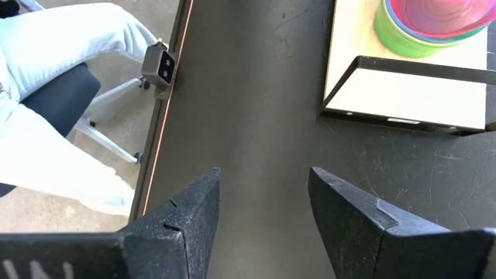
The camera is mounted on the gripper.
Identify whether the end effector should move up or down in the wrist image to point at the blue bowl at x=448, y=41. Reply in plain English.
Answer:
Nudge it up.
how far is the green bowl at x=411, y=47 off the gripper centerline, left or right? Reply in plain English.
Answer:
0.182 m right, more or less.
After a 0.12 m push forward along its pointing axis, is the end effector still shy of the green bowl at x=411, y=47?
Answer:
Yep
